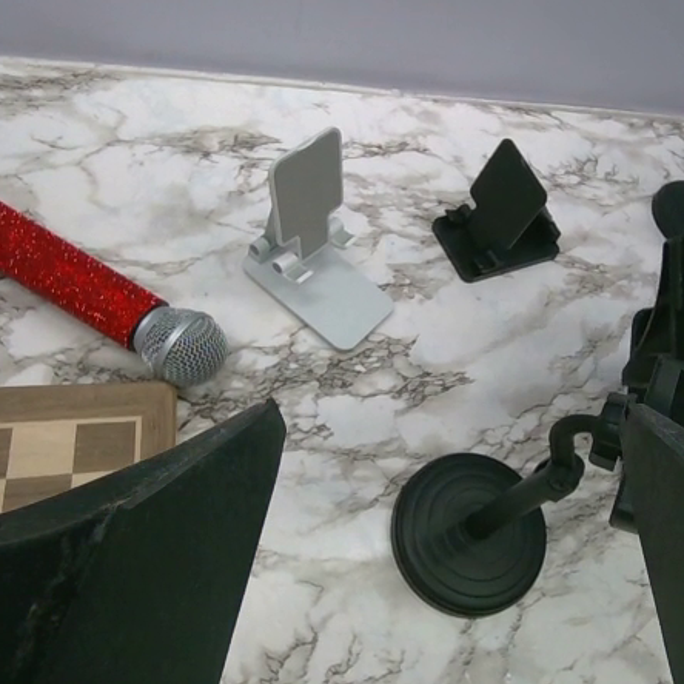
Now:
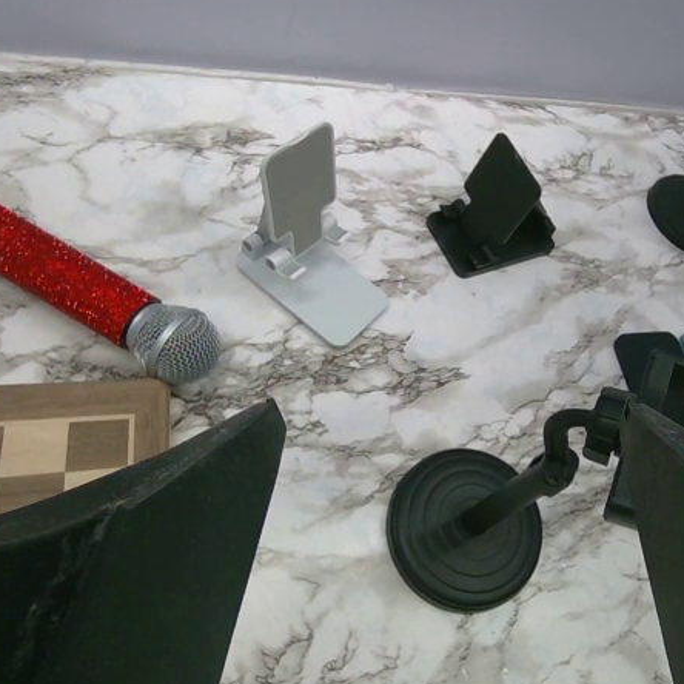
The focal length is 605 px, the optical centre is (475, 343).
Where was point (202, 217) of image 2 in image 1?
[209, 221]
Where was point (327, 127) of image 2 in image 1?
[335, 131]
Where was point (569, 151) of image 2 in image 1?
[574, 157]
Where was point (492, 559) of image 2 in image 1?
[496, 564]
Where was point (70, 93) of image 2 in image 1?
[79, 97]
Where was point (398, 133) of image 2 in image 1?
[404, 138]
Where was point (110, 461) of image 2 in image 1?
[116, 463]
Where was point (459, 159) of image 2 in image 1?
[465, 164]
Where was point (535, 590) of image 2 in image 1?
[539, 595]
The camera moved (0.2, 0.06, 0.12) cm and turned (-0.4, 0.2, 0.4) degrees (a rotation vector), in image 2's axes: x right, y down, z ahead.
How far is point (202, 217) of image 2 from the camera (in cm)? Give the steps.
Match in image 1: (209, 221)
Lens distortion: small
Without the rotation = (209, 221) rotated by (0.4, -0.2, -0.4) degrees = (205, 218)
Parallax in x = 205 − 202 = 3 px, too small to triangulate
Depth by eye ≈ 47.5 cm
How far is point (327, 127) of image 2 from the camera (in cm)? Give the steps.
Match in image 1: (335, 131)
Lens distortion: small
Without the rotation = (335, 131) rotated by (0.4, -0.2, -0.4) degrees = (331, 127)
Parallax in x = 331 − 327 = 4 px, too small to triangulate
Depth by eye ≈ 39.7 cm
